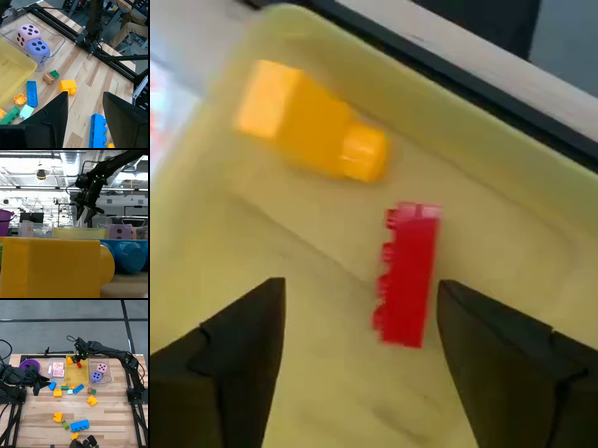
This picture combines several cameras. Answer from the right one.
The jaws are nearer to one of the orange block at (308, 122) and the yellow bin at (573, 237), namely the orange block.
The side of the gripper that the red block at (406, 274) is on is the right.
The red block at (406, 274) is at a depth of 7 inches.
